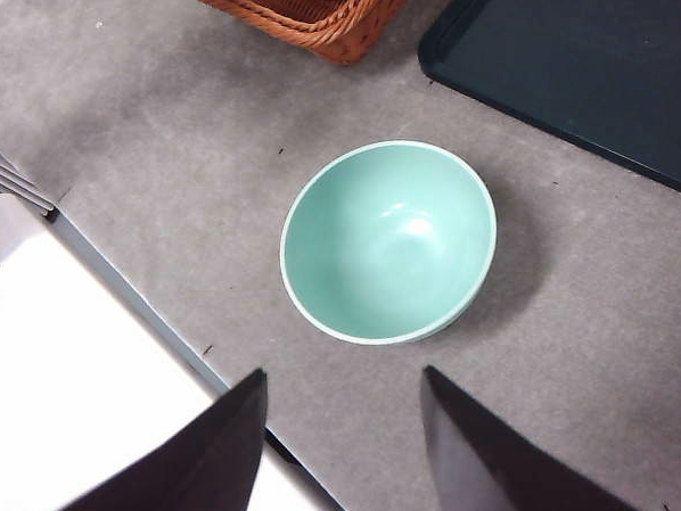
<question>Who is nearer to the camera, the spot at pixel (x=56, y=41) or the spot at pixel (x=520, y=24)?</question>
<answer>the spot at pixel (x=520, y=24)</answer>
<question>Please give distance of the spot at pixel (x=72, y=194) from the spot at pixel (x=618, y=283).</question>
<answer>approx. 43 cm</answer>
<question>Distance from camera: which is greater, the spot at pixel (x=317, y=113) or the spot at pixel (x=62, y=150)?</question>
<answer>the spot at pixel (x=62, y=150)</answer>
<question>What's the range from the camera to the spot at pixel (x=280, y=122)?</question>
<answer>approx. 40 cm</answer>
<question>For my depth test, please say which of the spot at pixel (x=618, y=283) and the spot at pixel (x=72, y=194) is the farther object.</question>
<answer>the spot at pixel (x=72, y=194)</answer>
